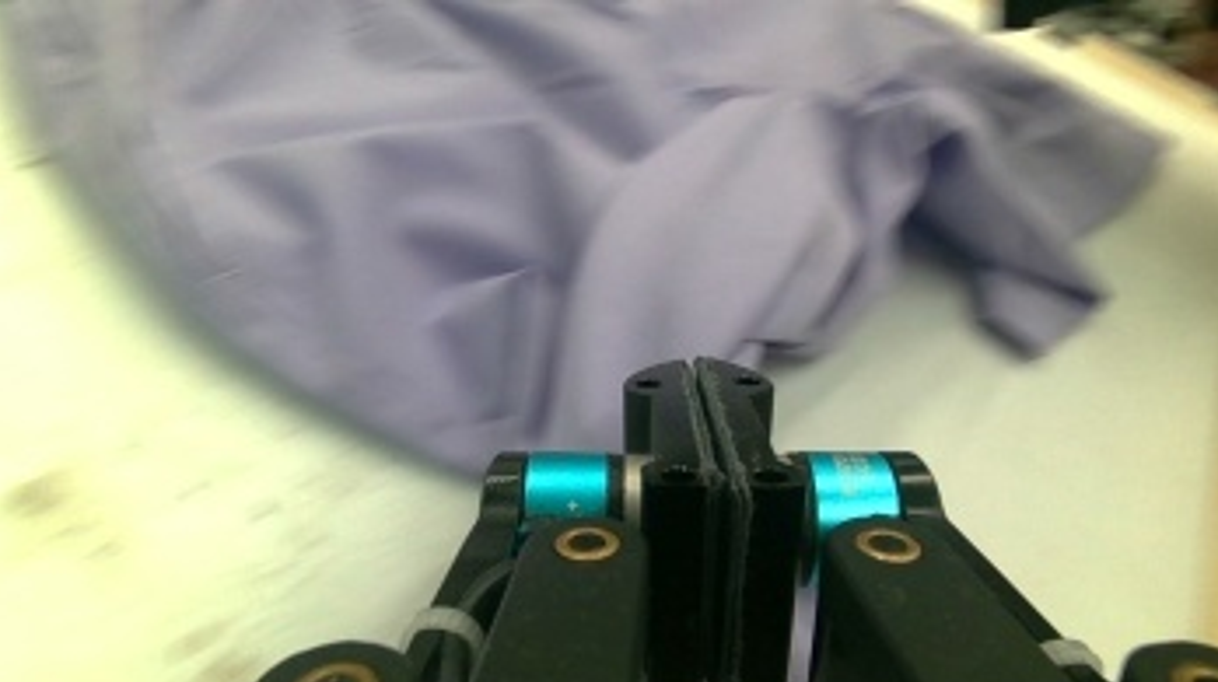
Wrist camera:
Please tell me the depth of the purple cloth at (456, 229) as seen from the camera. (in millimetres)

196

